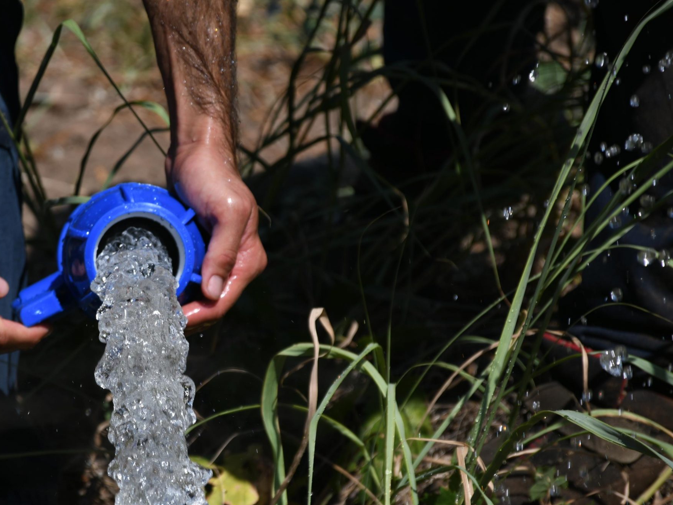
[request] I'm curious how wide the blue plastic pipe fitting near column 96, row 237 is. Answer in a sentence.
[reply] The physical width of the blue plastic pipe fitting near column 96, row 237 comes out to 10.6 cm.
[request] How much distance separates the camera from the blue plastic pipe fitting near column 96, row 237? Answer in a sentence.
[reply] From where the picture was taken, the blue plastic pipe fitting near column 96, row 237 is about 91.3 cm away.
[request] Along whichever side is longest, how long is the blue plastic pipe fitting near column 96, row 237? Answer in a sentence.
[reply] Measured end to end, the blue plastic pipe fitting near column 96, row 237 is approximately 15.5 cm.
